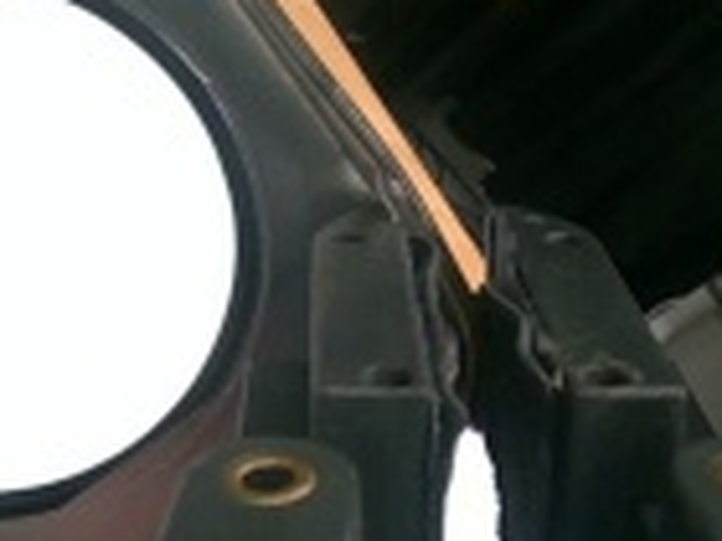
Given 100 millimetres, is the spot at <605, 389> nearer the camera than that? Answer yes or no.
yes

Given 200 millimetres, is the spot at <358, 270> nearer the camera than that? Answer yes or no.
yes

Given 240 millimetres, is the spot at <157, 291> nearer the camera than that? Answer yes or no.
yes

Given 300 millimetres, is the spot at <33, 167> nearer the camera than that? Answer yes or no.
yes

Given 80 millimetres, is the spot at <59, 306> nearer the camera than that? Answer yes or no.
no

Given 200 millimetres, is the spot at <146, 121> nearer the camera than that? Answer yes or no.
yes

